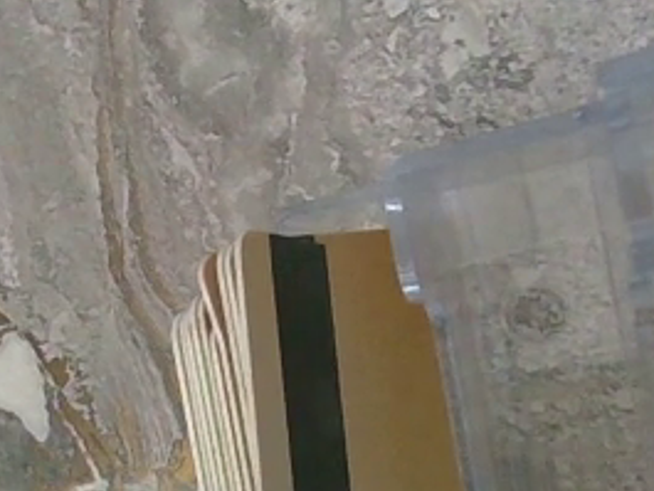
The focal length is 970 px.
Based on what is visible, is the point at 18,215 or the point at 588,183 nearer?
the point at 588,183

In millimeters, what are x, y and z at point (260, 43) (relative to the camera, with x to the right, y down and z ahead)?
(-11, -33, 160)

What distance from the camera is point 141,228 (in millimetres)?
171

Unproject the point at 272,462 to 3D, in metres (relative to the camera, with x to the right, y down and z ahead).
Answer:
(-0.006, 0.023, 0.102)

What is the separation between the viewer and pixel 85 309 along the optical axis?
0.580ft

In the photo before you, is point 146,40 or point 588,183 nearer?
point 588,183

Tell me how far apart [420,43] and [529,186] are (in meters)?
0.027

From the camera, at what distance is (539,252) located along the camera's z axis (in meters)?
0.143

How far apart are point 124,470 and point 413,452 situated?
0.069 m

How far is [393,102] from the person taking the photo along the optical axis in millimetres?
151

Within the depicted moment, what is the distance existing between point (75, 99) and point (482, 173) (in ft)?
0.253

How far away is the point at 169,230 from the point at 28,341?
39 millimetres

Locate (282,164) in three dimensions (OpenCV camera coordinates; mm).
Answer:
(-7, -13, 159)

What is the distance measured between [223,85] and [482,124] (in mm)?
45

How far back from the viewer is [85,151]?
0.575ft

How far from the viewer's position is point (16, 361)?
0.184 meters

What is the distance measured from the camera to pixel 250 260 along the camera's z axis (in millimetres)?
111

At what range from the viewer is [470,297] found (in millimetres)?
147

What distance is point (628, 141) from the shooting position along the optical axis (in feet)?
0.450

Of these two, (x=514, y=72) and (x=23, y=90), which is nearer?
(x=514, y=72)

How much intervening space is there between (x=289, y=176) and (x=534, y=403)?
0.053m
